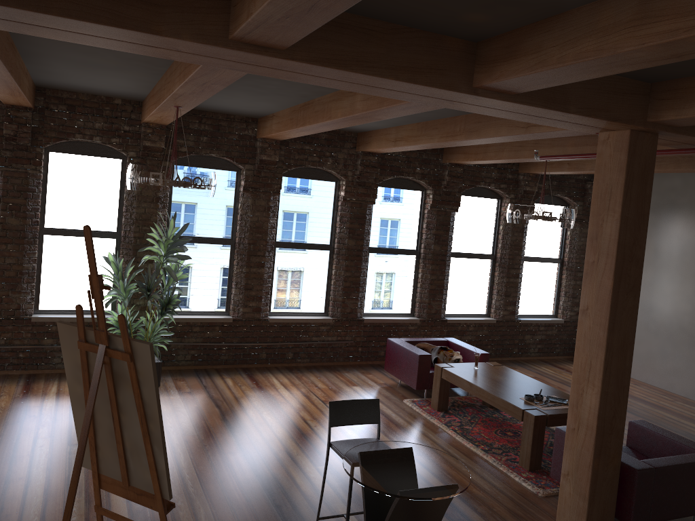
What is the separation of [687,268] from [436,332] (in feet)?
12.5

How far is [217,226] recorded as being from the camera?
26.8 feet

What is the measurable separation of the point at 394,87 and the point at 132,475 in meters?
2.71

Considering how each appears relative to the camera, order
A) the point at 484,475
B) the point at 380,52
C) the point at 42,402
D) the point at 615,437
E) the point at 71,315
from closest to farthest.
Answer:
the point at 380,52 < the point at 615,437 < the point at 484,475 < the point at 42,402 < the point at 71,315

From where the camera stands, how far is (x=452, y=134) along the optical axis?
6.39m

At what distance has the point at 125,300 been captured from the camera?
272 inches

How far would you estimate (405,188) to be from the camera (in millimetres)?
9261

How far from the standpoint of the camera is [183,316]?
7.94 meters

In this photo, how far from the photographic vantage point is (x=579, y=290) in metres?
10.6

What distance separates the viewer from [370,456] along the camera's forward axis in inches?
138

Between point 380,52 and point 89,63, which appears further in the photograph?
point 89,63

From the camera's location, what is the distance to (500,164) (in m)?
9.66

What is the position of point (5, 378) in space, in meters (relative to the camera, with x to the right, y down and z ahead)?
(-3.95, 1.68, 6.93)

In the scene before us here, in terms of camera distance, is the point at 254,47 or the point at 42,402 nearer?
the point at 254,47

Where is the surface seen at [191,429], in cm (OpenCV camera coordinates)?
(-155, 195, 597)

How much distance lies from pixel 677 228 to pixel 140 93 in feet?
25.6

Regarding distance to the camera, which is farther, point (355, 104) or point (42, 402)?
point (42, 402)

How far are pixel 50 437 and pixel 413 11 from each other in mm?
4899

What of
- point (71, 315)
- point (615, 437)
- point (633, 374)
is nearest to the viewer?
point (615, 437)

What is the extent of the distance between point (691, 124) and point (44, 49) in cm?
493

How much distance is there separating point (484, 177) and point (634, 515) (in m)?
5.91

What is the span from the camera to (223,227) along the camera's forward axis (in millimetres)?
8187

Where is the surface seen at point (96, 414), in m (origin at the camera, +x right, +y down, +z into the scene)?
(-1.43, 1.03, 3.43)
